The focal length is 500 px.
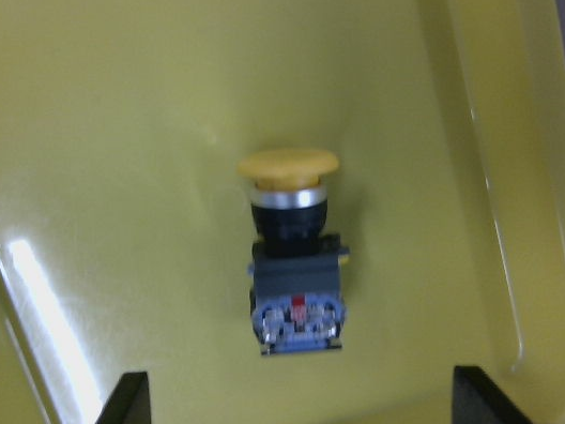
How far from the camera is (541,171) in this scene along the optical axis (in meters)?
0.196

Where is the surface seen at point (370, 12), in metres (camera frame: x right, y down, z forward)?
(0.036, -0.081, 0.202)

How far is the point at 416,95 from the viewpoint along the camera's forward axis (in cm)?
20.9

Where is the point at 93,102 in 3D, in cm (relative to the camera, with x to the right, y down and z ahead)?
(-7.8, -4.5, 20.1)

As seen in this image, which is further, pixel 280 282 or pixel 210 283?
pixel 210 283

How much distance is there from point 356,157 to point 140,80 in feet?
0.313

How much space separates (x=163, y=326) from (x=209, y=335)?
0.021 m

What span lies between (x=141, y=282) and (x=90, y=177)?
0.165 feet

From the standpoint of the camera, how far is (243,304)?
8.70 inches

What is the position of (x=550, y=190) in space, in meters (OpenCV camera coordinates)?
(0.103, -0.008, 0.196)

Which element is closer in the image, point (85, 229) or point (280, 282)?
point (280, 282)

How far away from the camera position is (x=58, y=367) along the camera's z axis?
0.723 feet

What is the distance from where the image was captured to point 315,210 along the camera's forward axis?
0.610 ft

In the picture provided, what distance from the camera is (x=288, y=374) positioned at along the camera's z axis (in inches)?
8.99

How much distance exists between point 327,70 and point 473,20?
0.197ft

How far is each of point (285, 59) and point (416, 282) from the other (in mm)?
112

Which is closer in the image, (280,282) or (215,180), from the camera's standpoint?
(280,282)

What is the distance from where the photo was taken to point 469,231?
0.725 ft

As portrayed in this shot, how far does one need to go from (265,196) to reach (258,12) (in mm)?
76

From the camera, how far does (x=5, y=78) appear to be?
7.74 inches

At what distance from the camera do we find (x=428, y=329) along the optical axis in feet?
0.748
